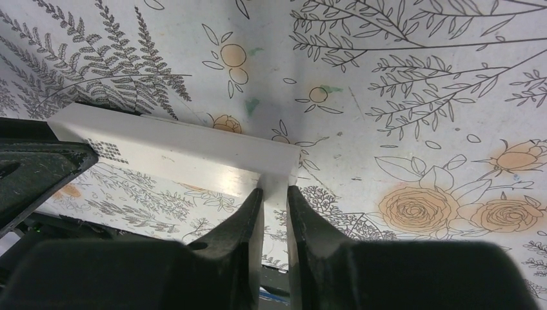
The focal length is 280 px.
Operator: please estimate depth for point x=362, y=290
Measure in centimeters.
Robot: 3.3 centimeters.
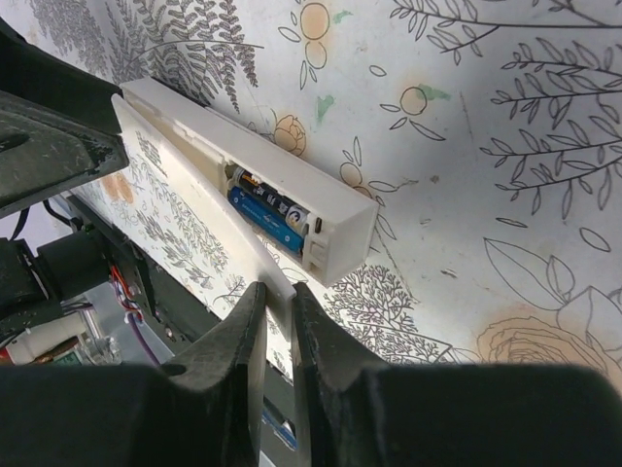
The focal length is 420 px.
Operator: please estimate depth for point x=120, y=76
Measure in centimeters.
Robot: 25.8 centimeters.
